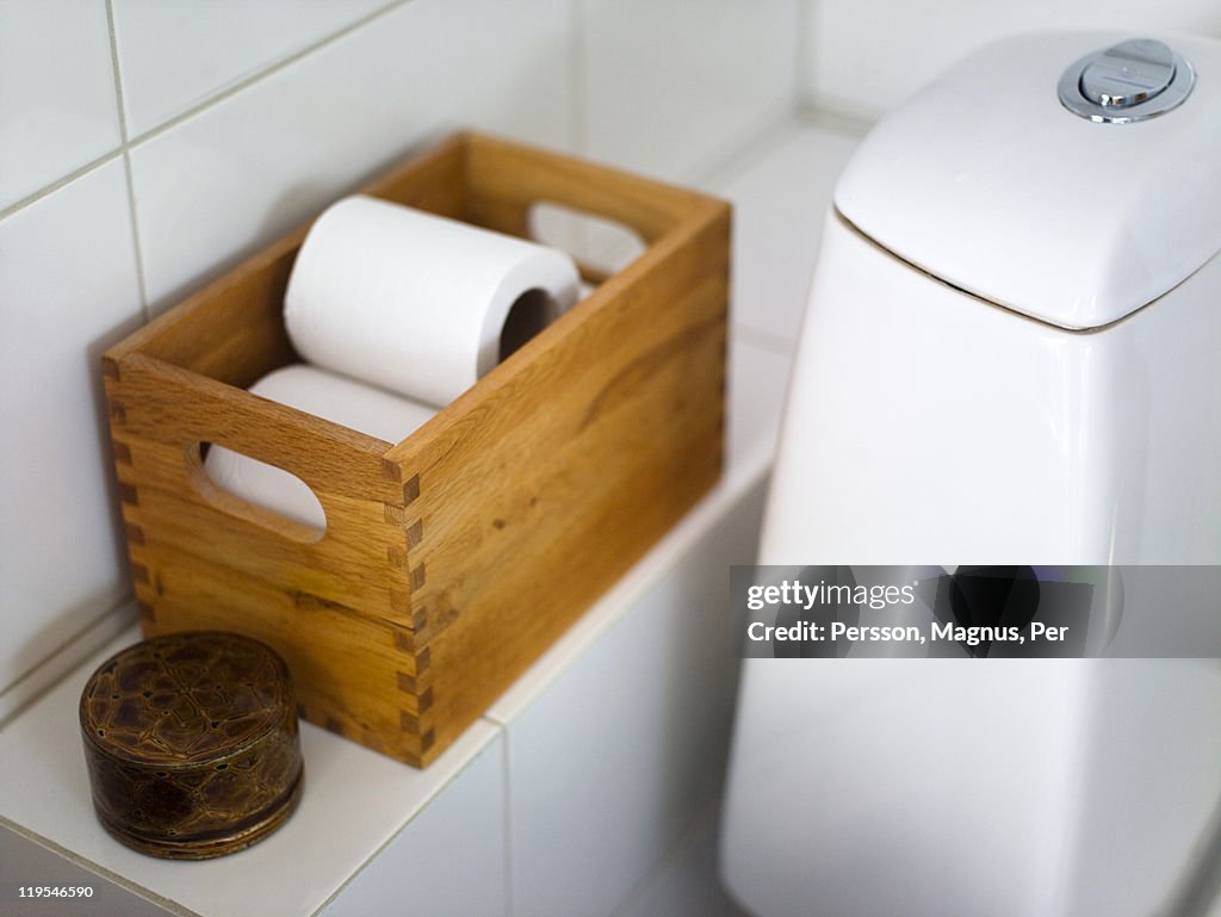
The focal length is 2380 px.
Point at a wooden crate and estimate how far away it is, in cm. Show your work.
Position in the image: (445, 491)
Endpoints: (147, 623), (723, 296)
Size in the image = sqrt((723 - 147)^2 + (623 - 296)^2) = 662 px
Physical size: about 28.9 cm
Distance = focal length * physical size / size in the image = 2380 * 28.9 / 662 = 103.9 cm
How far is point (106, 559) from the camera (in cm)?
107.9
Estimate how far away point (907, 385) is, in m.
0.993
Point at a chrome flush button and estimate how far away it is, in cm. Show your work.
Position in the image: (1127, 82)
Endpoints: (1060, 93), (1194, 72)
Size in the image = sqrt((1194 - 1060)^2 + (93 - 72)^2) = 136 px
Physical size: about 5.8 cm
Distance = focal length * physical size / size in the image = 2380 * 5.8 / 136 = 101.5 cm
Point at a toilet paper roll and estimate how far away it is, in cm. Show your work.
Position in the image: (419, 298)
Endpoints: (287, 293), (575, 301)
Size in the image = sqrt((575 - 287)^2 + (301 - 293)^2) = 288 px
Physical size: about 12.8 cm
Distance = focal length * physical size / size in the image = 2380 * 12.8 / 288 = 105.8 cm
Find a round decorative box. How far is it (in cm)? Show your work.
Position in the image: (193, 744)
Endpoints: (191, 859), (193, 633)
Size in the image = sqrt((193 - 191)^2 + (859 - 633)^2) = 226 px
Physical size: about 9.2 cm
Distance = focal length * physical size / size in the image = 2380 * 9.2 / 226 = 96.9 cm
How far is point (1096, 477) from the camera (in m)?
0.966
